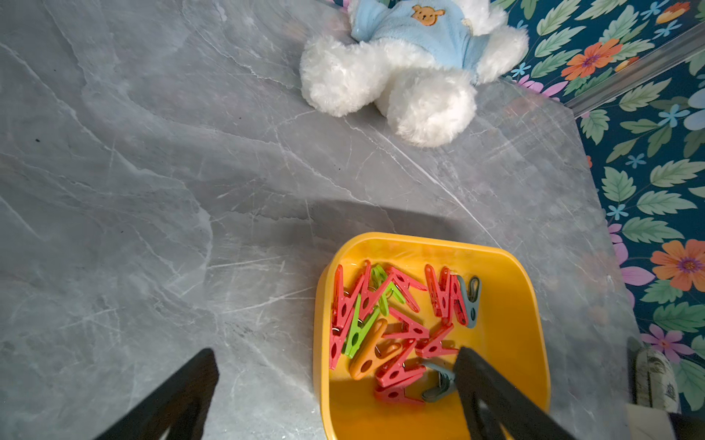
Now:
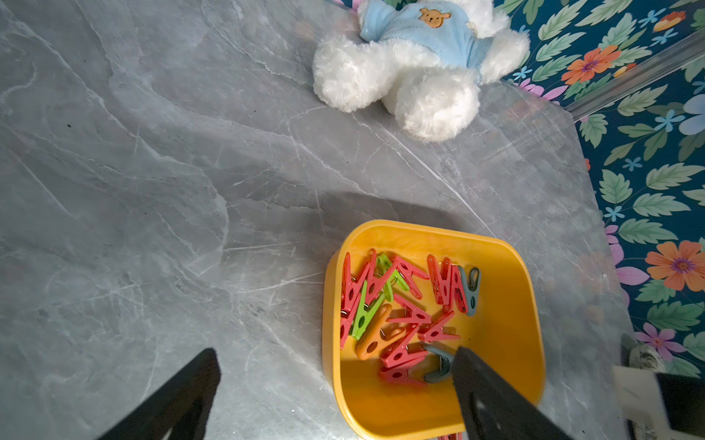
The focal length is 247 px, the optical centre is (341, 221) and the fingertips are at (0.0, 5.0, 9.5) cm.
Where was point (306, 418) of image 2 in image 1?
out of view
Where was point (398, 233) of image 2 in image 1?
[393, 244]
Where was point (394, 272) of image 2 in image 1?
[390, 284]
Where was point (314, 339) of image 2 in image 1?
[305, 359]
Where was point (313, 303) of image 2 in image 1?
[304, 320]
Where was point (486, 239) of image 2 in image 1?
[486, 249]
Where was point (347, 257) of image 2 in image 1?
[339, 270]
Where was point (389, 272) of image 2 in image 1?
[385, 285]
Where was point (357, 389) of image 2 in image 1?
[350, 411]
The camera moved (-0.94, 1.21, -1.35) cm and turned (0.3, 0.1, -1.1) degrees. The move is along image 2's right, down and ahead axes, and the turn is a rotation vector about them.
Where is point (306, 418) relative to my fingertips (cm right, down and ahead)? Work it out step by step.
Match in image 1: out of view, so can't triangulate
Depth by eye ≈ 22.2 cm
Right of the camera ≈ -3.2 cm
Down from the camera ≈ 16.7 cm
From the fingertips = (right, down, depth) − fingertips = (-3.2, 16.7, 22.2) − (0.0, 5.0, 9.5) = (-3.2, 11.7, 12.7) cm
Between the fingers? no
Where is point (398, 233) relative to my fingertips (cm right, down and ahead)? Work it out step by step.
Match in image 1: (393, 244)
Lens distortion: small
Without the rotation = (393, 244) rotated by (-0.3, -0.1, 1.1) degrees = (392, 246)
Disparity in y = 246 − 233 = 13 px
Pixels from centre = 246 − 221 = 25 px
Depth = (focal length × move down − pixels from centre × move ahead) ÷ disparity = (247 × 1.21 − 25 × (-1.35)) ÷ 13 = (298.87 − (-33.75)) ÷ 13 = 332.62 ÷ 13 = 25.6 cm
Right of the camera = (x − centre x) × depth ÷ focal length = (398 − 341) × 25.6 ÷ 247 = 5.9 cm
Down from the camera = (y − centre y) × depth ÷ focal length = (233 − 221) × 25.6 ÷ 247 = 1.2 cm
From the fingertips = (right, down, depth) − fingertips = (5.9, 1.2, 25.6) − (0.0, 5.0, 9.5) = (5.9, -3.8, 16.1) cm
Between the fingers? no
